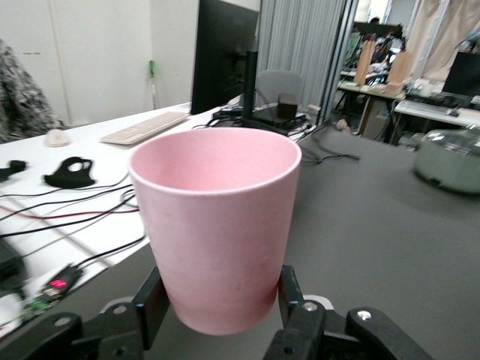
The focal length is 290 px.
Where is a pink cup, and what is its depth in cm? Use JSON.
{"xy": [223, 204], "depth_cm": 9.1}
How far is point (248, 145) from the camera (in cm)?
15.1
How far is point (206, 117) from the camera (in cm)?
137.4
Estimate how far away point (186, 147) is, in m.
0.15
